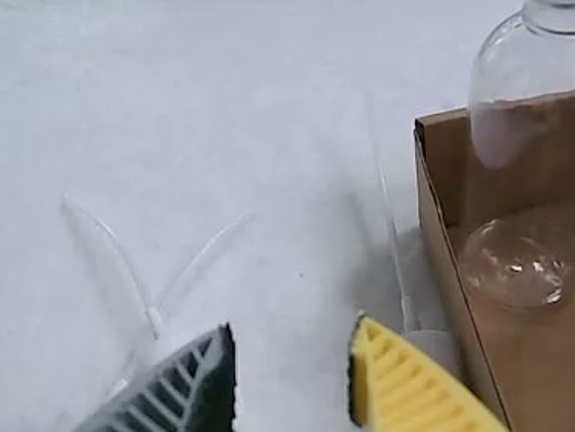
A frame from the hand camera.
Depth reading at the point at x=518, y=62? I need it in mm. 173 mm.
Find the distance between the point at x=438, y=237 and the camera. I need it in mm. 214 mm.
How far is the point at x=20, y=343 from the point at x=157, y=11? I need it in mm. 212 mm.
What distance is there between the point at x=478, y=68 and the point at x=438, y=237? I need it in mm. 54 mm.
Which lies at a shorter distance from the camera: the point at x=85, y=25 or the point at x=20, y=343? The point at x=20, y=343.
